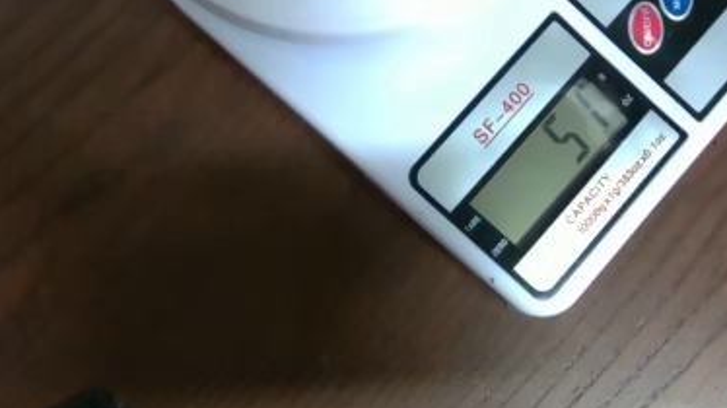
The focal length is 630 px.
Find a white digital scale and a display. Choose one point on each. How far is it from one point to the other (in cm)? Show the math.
White digital scale: pixel (523, 61), depth ≈ 18.3 cm
Display: pixel (576, 131), depth ≈ 18.2 cm
Difference across the image ≈ 2.5 cm
Depth difference = 18.3 - 18.2 = 0.1 cm
Total distance = √(difference across the image² + depth difference²) = √(2.5² + 0.1²) = 2.5 cm
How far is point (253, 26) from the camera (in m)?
0.18
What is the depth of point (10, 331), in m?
0.18
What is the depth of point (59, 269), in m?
0.19
